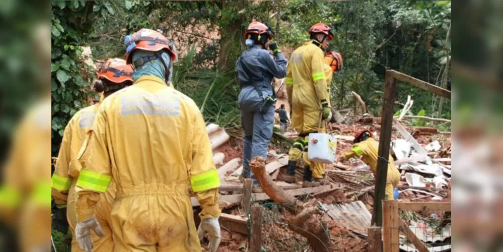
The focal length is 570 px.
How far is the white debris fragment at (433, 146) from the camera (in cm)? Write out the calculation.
Edge pixels: (424, 146), (441, 146)
Actual size ≈ 34.3 cm
Size in pixels = 441 - 424 = 17 px
Distance = focal length · actual size / size in pixels = 570 · 34.3 / 17 = 1150.1 cm
